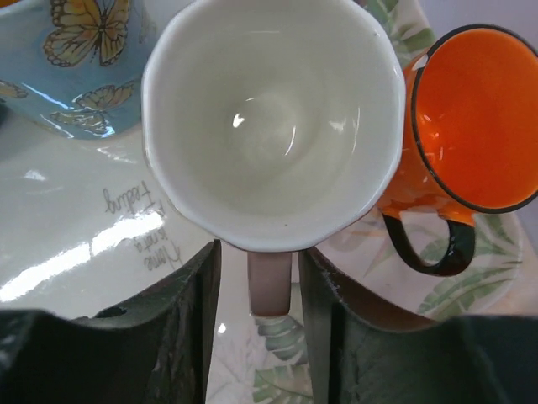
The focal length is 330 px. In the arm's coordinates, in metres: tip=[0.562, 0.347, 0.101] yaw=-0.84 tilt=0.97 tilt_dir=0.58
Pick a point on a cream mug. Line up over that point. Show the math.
Cream mug: at (273, 98)
Going straight down, the gripper lands at: (260, 249)
Offset right in the picture ≈ -0.002 m
Offset up in the picture ≈ 0.058 m
Picture right, in the arm's axes = (cos(yaw), sin(yaw)) = (cos(-0.84), sin(-0.84)) = (0.667, -0.745)
Picture up, in the arm's axes = (-sin(yaw), cos(yaw)) = (0.745, 0.667)
Move = offset right × picture right + offset up × picture up = -0.002 × (0.667, -0.745) + 0.058 × (0.745, 0.667) = (0.042, 0.040) m
Target = tip + move = (0.562, 0.347) + (0.042, 0.040) = (0.604, 0.387) m
Length of the move = √(0.042² + 0.040²) = 0.058 m
Already lined up (within 0.02 m)? 0.058 ≥ 0.02, so no
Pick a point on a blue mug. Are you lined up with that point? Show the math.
Blue mug: at (73, 55)
Going straight down, the gripper lands at: (260, 249)
Offset right in the picture ≈ -0.072 m
Offset up in the picture ≈ 0.068 m
Picture right, in the arm's axes = (cos(yaw), sin(yaw)) = (cos(-0.84), sin(-0.84)) = (0.667, -0.745)
Picture up, in the arm's axes = (-sin(yaw), cos(yaw)) = (0.745, 0.667)
Move = offset right × picture right + offset up × picture up = -0.072 × (0.667, -0.745) + 0.068 × (0.745, 0.667) = (0.003, 0.099) m
Target = tip + move = (0.562, 0.347) + (0.003, 0.099) = (0.565, 0.446) m
Length of the move = √(0.003² + 0.099²) = 0.099 m
Lined up (within 0.02 m)? 0.099 ≥ 0.02, so no
